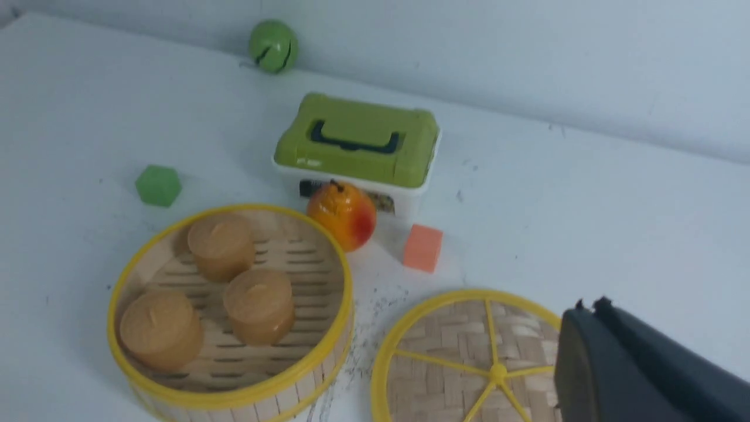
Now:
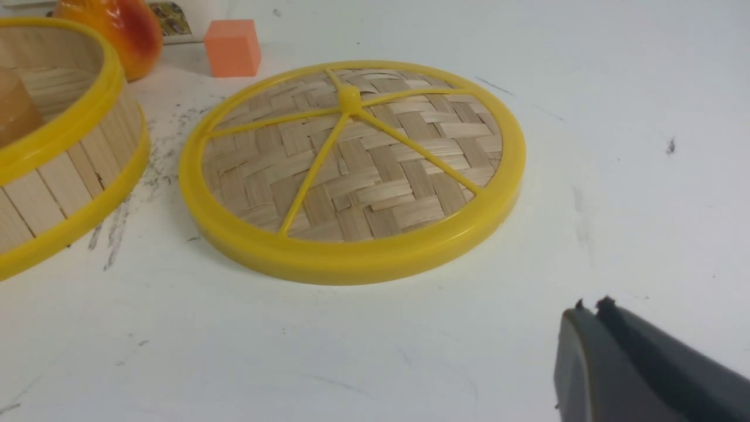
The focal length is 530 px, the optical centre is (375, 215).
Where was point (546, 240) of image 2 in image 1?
out of view
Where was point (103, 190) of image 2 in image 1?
[323, 382]
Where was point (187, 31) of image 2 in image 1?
[392, 211]
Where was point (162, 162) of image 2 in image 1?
[358, 352]
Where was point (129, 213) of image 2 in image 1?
[333, 396]
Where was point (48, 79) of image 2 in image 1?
[295, 255]
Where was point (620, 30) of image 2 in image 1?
[743, 322]
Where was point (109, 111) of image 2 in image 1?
[340, 335]
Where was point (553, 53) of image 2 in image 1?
[676, 333]
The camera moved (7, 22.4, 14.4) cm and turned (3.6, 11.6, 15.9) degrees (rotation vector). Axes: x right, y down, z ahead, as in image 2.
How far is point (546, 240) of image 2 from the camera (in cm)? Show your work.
Same point in image 1: out of view, so can't triangulate
Depth by eye ≈ 30.1 cm
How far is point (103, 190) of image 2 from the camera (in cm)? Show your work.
Same point in image 1: (323, 382)
Lens distortion: small
Without the rotation = (323, 382) rotated by (-3.6, -11.6, -15.9) degrees = (266, 449)
Disparity in y = 449 - 190 = 259 px
Pixels from centre = 449 - 215 = 234 px
Depth = (focal length · move down - pixels from centre · move ahead) / disparity = (530 · 22.4 - 234 · 14.4) / 259 = (11872 - 3369.6) / 259 = 8502.4 / 259 = 32.8 cm
